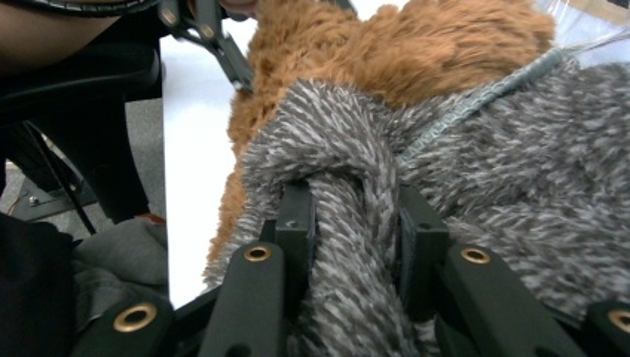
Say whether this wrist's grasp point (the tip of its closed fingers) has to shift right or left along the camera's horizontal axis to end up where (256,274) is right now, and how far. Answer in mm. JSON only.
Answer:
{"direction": "left", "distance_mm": 20}

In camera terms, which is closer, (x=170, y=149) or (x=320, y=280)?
(x=320, y=280)

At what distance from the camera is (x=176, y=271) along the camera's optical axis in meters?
0.222

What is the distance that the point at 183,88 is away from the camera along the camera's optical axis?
0.369 m

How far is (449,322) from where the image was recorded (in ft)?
0.213

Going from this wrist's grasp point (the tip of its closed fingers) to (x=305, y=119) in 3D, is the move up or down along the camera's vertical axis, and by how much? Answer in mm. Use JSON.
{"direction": "up", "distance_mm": 24}

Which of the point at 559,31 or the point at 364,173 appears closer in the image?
the point at 364,173

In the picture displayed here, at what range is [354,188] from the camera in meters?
0.089

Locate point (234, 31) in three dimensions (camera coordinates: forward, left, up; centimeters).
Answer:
(43.8, 11.0, 19.9)

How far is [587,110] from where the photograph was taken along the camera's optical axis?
97mm

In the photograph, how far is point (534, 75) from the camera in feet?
0.361

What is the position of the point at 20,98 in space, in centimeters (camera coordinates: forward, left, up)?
(32.1, 29.5, 7.9)

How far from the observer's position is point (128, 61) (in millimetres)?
358

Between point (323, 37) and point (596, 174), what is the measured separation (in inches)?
5.49

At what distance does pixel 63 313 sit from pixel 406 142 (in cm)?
26.3

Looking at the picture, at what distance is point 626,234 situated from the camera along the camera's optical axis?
0.083 meters

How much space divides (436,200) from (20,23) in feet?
1.306

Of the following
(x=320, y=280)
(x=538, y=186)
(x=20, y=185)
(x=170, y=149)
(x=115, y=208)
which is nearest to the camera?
(x=320, y=280)

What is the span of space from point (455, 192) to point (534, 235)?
23 millimetres

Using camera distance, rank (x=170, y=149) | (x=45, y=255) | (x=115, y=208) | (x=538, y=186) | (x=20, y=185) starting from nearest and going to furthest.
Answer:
1. (x=538, y=186)
2. (x=45, y=255)
3. (x=170, y=149)
4. (x=115, y=208)
5. (x=20, y=185)

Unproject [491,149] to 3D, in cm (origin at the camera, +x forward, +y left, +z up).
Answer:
(9.6, -5.3, 0.9)

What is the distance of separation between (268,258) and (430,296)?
0.129 ft

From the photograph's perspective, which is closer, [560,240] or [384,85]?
[560,240]

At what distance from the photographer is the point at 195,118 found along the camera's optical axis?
33.2 centimetres

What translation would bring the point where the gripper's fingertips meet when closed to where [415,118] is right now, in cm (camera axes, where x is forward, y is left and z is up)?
(0.6, -2.8, 2.8)

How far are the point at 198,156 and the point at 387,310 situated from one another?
0.851 ft

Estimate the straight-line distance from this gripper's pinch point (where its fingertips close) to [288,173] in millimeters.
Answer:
27
